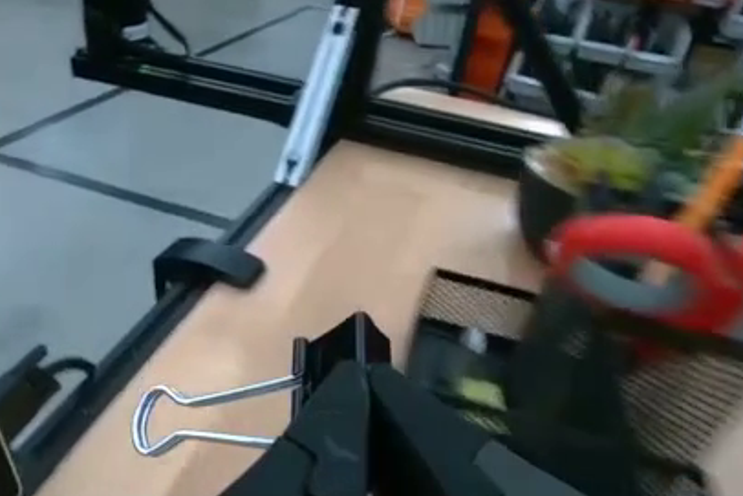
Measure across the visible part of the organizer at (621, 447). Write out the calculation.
Actual size: about 12.8 cm
Edges: (410, 346), (712, 434)
Size in the image = sqrt((712 - 410)^2 + (434 - 346)^2) = 315 px
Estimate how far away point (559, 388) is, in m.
0.224
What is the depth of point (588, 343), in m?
0.211
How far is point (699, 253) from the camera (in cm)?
13.9
